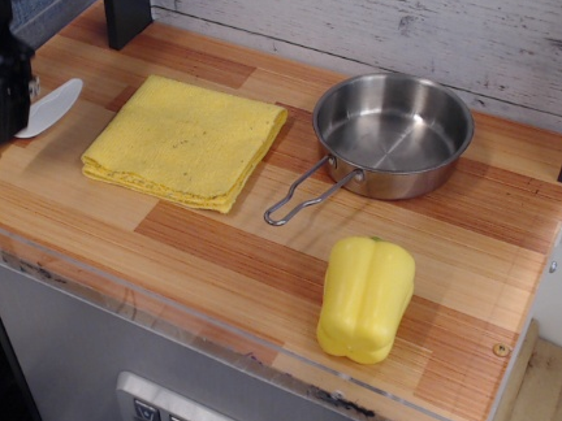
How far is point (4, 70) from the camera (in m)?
0.463
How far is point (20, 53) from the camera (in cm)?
45.3
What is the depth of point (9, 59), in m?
0.470
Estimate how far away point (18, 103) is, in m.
0.494
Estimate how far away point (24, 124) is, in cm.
50.3
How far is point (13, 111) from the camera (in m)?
0.492
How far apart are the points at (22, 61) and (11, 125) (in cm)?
5.2
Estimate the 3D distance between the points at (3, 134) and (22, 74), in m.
0.043
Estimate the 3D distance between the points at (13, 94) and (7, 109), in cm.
1.0
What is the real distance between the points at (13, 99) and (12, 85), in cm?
1.0
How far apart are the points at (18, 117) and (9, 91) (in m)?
0.034
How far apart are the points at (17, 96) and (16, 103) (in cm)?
1.7
